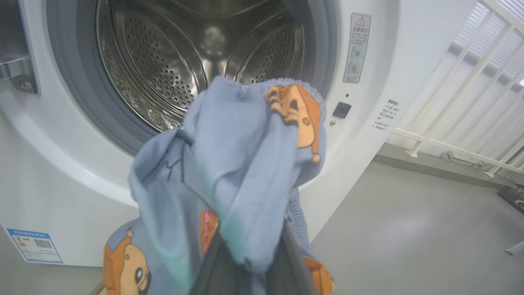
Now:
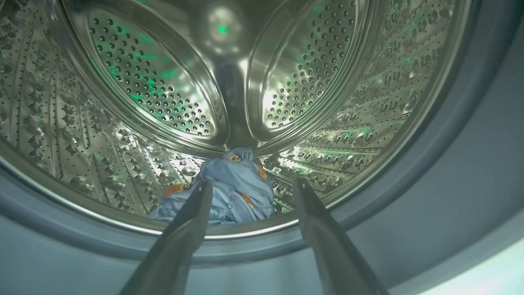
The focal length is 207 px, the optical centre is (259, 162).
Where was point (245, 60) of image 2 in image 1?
[225, 61]
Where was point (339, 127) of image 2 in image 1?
hidden
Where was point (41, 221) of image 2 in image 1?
[120, 105]
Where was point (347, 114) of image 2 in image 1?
hidden
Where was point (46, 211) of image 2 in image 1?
[121, 103]
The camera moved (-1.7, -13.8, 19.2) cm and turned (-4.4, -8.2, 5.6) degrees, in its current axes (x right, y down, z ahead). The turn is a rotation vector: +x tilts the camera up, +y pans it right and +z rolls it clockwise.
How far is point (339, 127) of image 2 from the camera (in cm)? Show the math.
Same point in image 1: hidden, so can't triangulate
Depth ≈ 38.0 cm
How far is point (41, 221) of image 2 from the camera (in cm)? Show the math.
Same point in image 1: (120, 105)
Lens distortion: too large to triangulate
Depth ≈ 14.4 cm
